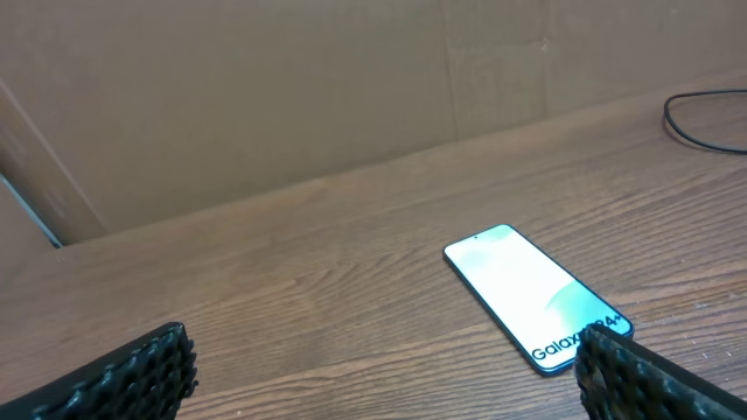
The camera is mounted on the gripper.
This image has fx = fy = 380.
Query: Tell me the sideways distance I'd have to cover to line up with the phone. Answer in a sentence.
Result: Relative to the jaws, the side-to-side position of the phone is 128 millimetres to the right.
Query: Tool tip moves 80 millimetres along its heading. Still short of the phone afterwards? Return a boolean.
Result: True
